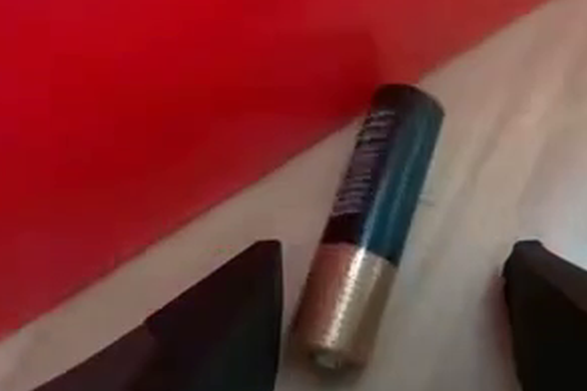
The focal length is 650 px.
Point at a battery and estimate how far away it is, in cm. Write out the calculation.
Location: (365, 227)
Endpoints: (321, 369), (412, 87)
Apparent span = √((412 - 321)² + (369 - 87)²) = 296 px
Physical span ≈ 4.9 cm
Depth = focal length × physical span / apparent span = 650 × 4.9 / 296 = 10.8 cm
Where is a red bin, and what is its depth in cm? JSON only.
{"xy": [59, 17], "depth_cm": 6.5}
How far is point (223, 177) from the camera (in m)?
0.112
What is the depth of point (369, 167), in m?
0.107
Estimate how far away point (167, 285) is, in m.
0.114
